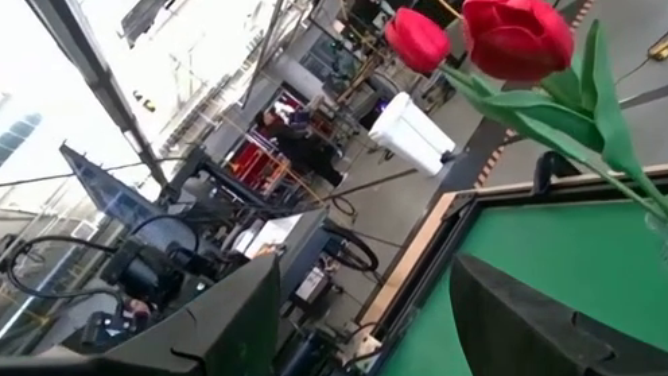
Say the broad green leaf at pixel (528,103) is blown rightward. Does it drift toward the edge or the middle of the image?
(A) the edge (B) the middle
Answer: (A)
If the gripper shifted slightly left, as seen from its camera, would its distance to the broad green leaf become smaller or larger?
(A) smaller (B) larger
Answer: (B)
